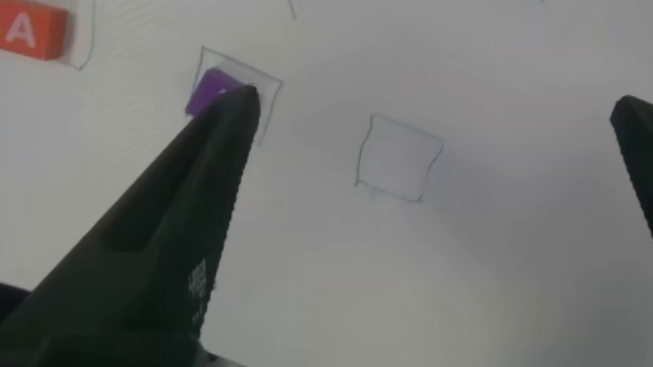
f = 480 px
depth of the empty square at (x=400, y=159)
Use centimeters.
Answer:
It's 31.6 cm away.
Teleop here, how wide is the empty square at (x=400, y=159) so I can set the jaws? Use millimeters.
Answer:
Around 47 mm across.
